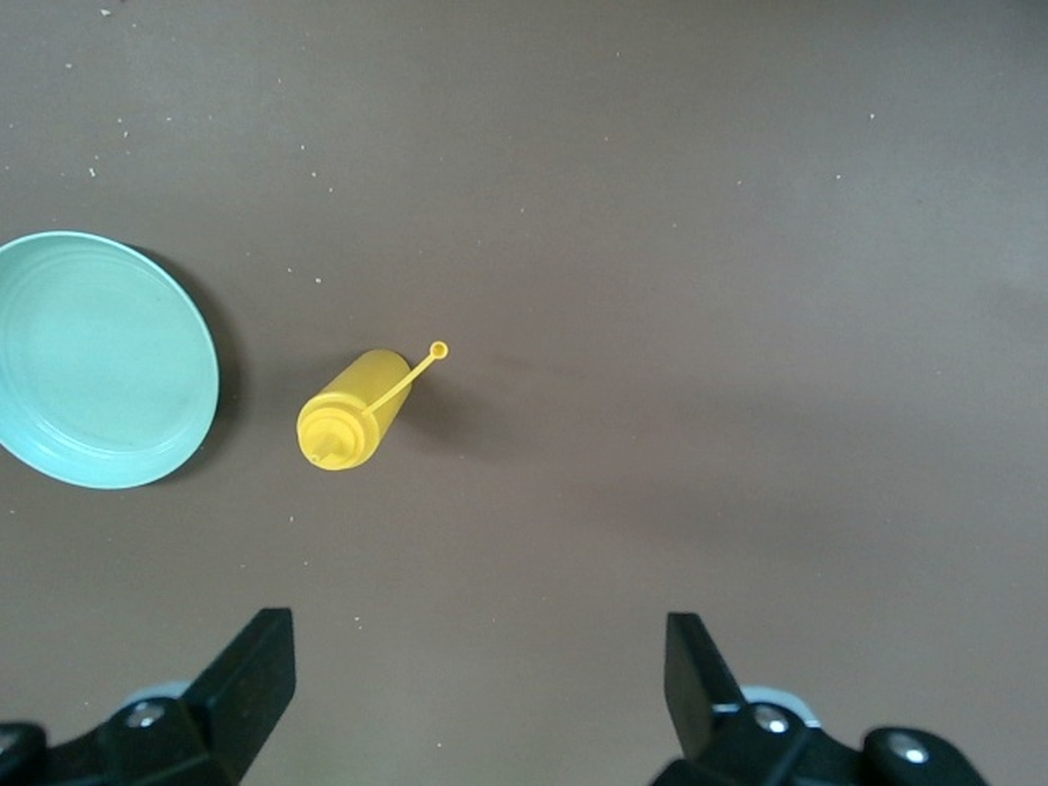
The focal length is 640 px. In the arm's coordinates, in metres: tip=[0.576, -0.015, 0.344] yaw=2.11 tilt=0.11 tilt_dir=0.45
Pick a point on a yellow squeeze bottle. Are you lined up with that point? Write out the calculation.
Yellow squeeze bottle: pixel (344, 424)
Going straight down, the gripper lands at: (514, 372)
Error right in the picture ≈ -0.092 m
Error up in the picture ≈ -0.001 m
Picture right, in the arm's axes = (cos(yaw), sin(yaw)) = (cos(2.11), sin(2.11)) = (-0.513, 0.858)
Picture up, in the arm's axes = (-sin(yaw), cos(yaw)) = (-0.858, -0.513)
Move = error right × picture right + error up × picture up = -0.092 × (-0.513, 0.858) + (-0.001) × (-0.858, -0.513) = (0.048, -0.078) m
Goal = tip + move = (0.576, -0.015) + (0.048, -0.078) = (0.624, -0.093) m
Length of the move = √(0.048² + (-0.078)²) = 0.092 m
Lined up (within 0.02 m)? 0.092 ≥ 0.02, so no
